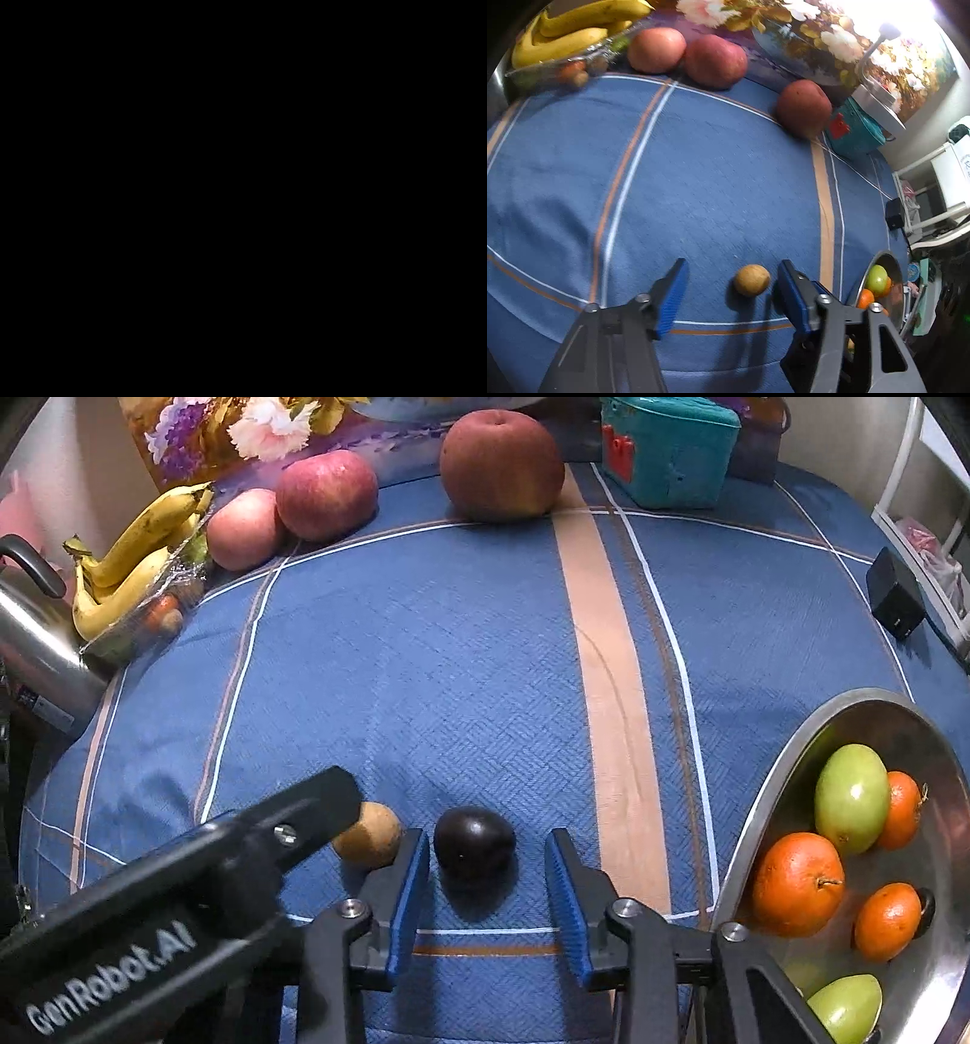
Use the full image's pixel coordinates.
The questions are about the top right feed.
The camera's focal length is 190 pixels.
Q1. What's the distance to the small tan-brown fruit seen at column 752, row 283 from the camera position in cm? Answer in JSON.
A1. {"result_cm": 12}

